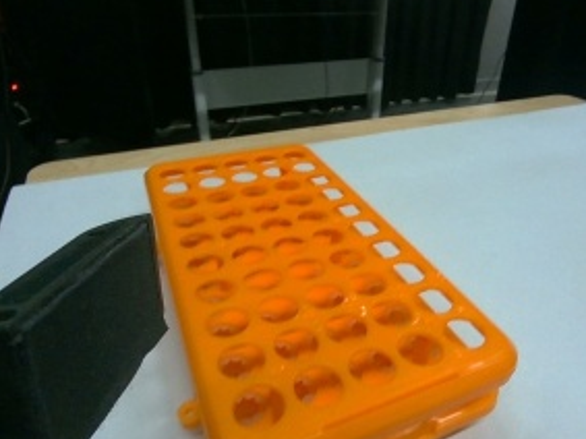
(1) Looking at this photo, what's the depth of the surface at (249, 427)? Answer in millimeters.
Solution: 155 millimeters
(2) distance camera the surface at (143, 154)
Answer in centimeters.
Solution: 51.7 centimeters
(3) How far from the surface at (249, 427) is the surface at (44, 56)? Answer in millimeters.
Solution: 1955 millimeters
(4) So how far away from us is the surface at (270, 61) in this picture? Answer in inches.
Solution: 80.0 inches
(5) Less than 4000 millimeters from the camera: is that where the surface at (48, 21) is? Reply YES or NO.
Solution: YES
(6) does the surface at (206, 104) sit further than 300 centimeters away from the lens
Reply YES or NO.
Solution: NO
